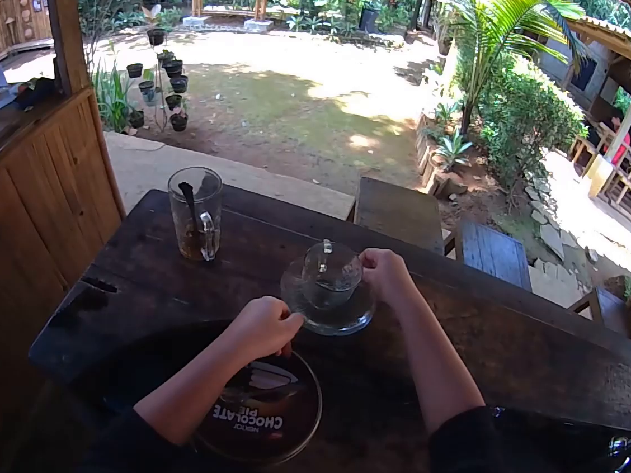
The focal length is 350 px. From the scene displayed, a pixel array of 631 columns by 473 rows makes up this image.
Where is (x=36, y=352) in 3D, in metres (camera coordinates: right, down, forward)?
(-0.379, 0.155, 0.338)

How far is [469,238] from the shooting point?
112.2 centimetres

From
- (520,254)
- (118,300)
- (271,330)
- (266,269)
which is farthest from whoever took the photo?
(520,254)

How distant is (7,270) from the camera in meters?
0.811

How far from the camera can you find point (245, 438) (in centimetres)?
40.3

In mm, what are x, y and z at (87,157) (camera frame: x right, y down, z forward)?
(-858, -327, 1086)

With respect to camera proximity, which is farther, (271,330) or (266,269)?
(266,269)

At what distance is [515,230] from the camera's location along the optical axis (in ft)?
8.586

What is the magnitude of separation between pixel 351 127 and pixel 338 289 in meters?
3.690

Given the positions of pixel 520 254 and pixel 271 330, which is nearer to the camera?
pixel 271 330

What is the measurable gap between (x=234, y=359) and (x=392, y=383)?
35.5 cm

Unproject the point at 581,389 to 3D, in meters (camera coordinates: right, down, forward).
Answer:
(0.532, 0.271, 0.467)

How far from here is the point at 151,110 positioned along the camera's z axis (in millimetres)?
3134

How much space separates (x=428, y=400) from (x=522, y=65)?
11.502 feet

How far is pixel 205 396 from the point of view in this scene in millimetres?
333

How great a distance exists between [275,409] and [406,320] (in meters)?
0.215

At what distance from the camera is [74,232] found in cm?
112.1

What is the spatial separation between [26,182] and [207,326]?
0.921 m

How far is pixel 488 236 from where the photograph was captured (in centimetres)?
116.5

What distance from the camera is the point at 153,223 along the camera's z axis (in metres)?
0.539

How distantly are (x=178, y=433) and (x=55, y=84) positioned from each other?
1.212m

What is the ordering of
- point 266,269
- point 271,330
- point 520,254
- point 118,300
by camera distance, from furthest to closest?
point 520,254
point 266,269
point 118,300
point 271,330
